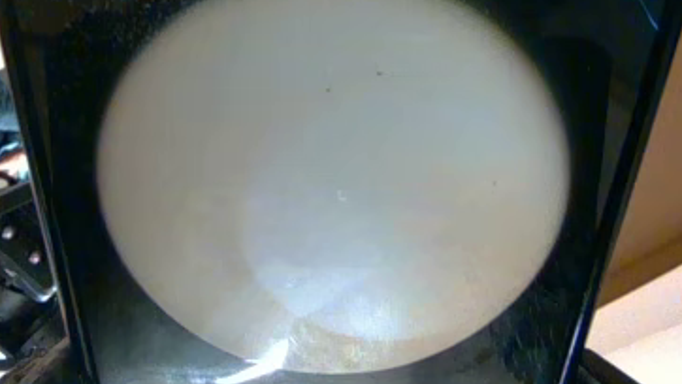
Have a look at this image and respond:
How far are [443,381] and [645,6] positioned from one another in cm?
5.8

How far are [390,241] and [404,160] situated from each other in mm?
12

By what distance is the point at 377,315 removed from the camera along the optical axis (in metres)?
0.09

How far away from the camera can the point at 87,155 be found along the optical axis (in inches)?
2.83

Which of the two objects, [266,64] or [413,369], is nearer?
[266,64]

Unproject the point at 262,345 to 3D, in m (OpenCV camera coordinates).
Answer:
(-0.011, 0.022, 0.088)

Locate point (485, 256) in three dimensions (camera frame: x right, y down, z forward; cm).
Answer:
(1.9, 0.8, 8.1)

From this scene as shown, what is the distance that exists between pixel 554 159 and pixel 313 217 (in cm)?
3.0

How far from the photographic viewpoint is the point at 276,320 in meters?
0.09

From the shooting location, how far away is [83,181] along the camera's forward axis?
74 mm

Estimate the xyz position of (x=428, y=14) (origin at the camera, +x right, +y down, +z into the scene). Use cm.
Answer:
(0.9, -1.9, 6.5)

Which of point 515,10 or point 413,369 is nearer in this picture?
point 515,10

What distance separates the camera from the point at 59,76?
67 mm

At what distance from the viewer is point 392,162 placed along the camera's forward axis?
74 millimetres

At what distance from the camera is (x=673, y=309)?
2.67m

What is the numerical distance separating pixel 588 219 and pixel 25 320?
471mm

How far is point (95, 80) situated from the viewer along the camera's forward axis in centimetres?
6.7

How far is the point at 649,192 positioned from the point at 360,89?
884 millimetres

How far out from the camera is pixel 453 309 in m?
0.09
